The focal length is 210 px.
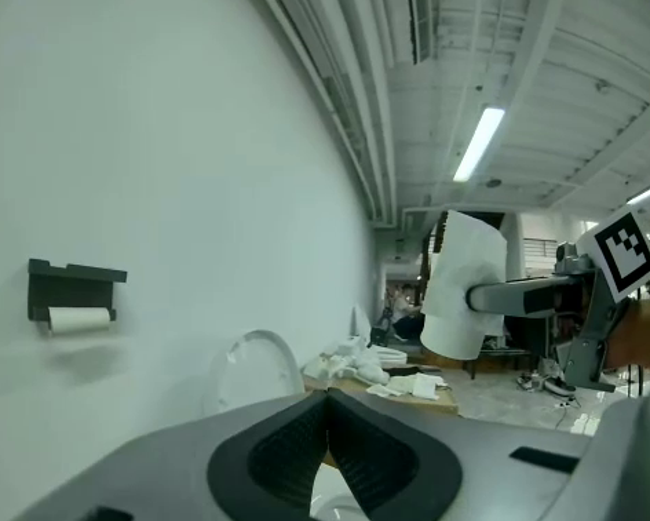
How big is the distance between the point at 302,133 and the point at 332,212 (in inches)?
26.37

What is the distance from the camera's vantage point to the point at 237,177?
0.689 m

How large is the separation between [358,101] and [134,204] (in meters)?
1.642

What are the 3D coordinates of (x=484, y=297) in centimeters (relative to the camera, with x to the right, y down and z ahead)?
(15.8, 3.2, 17.6)

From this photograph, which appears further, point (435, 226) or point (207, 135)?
point (435, 226)

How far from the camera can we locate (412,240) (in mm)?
4332

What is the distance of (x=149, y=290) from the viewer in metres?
0.388

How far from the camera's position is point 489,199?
2.919m

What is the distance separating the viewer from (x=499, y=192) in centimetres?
267.7

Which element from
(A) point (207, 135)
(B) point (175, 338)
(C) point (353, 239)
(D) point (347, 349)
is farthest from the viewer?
(C) point (353, 239)

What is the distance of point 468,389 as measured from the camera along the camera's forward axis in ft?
6.730

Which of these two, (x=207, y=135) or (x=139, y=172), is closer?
(x=139, y=172)

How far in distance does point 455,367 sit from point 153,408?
380.9 cm

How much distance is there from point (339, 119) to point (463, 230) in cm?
181.0

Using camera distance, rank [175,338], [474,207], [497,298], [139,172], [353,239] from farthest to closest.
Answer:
[474,207]
[353,239]
[175,338]
[139,172]
[497,298]

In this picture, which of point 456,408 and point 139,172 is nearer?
point 139,172

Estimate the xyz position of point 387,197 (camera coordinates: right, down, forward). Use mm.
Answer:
(915, -929, 2979)

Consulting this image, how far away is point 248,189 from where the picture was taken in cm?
74.8

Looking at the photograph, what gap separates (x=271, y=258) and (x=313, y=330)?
0.635 m

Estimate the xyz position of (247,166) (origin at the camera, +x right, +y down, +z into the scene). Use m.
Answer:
(-0.290, -0.364, 0.739)

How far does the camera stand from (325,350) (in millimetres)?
1468

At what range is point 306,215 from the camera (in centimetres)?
124.3

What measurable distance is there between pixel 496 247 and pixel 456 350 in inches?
4.82
